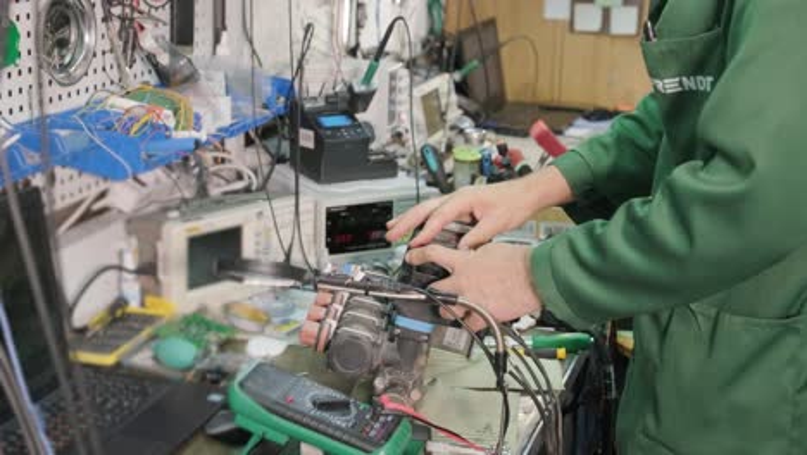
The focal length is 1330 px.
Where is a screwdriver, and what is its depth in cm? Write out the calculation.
Location: (435, 168)
Edge pixels: (425, 143), (447, 193)
Size in the image = √((447 − 425)² + (193 − 143)²) = 55 px
True size ≈ 9.5 cm
Depth = focal length × true size ÷ size in the image = 1330 × 9.5 ÷ 55 = 229.7 cm
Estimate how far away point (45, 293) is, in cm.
103.9
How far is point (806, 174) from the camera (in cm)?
124.4
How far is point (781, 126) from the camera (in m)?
1.24
